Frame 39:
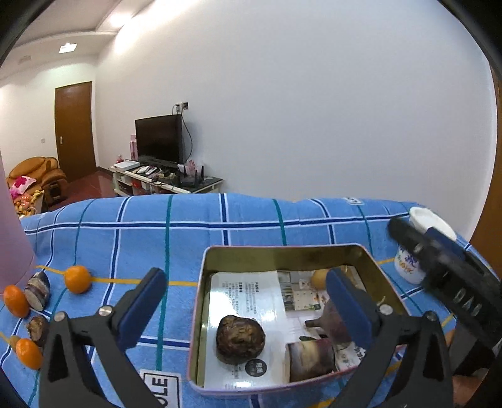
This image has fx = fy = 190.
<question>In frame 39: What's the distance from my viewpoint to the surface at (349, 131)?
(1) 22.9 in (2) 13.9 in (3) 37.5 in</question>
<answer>3</answer>
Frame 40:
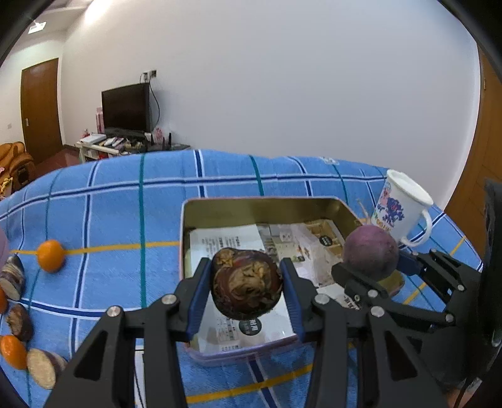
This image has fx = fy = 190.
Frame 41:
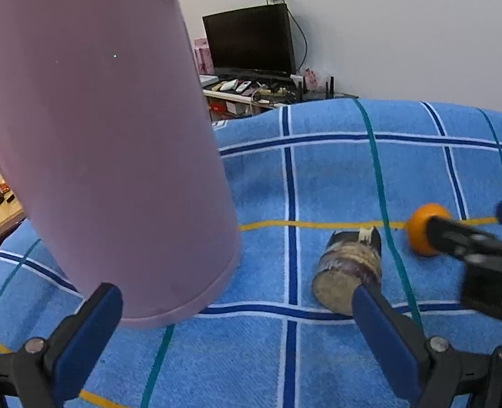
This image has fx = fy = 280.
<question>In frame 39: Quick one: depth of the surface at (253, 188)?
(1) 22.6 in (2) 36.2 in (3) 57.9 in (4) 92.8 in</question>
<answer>3</answer>
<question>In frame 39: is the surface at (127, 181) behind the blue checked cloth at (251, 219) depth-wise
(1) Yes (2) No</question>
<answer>1</answer>
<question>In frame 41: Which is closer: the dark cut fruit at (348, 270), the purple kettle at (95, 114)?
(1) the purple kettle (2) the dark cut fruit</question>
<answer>1</answer>
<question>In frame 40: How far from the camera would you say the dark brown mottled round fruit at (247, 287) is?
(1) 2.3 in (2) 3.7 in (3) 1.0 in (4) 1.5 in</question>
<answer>2</answer>
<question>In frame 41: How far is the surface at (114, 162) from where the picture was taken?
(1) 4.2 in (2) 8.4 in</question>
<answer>1</answer>
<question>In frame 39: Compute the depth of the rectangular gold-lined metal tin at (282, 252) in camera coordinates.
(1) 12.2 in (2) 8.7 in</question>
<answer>2</answer>
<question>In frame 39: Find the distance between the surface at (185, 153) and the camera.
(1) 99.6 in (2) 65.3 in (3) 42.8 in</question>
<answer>2</answer>
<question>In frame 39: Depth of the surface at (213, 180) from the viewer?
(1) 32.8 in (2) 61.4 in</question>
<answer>2</answer>
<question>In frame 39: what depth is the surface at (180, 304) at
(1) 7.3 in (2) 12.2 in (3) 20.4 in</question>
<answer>1</answer>
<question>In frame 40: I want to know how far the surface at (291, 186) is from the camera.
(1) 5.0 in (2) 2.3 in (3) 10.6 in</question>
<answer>3</answer>
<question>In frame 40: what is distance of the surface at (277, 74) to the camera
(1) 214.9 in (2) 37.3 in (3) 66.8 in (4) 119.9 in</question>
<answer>2</answer>
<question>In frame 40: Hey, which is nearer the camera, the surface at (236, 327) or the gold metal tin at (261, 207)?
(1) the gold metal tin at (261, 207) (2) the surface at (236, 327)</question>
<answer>2</answer>
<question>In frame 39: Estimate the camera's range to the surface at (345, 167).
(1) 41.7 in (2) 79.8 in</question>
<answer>1</answer>
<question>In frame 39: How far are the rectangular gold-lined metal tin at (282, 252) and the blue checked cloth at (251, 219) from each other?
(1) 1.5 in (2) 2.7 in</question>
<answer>2</answer>
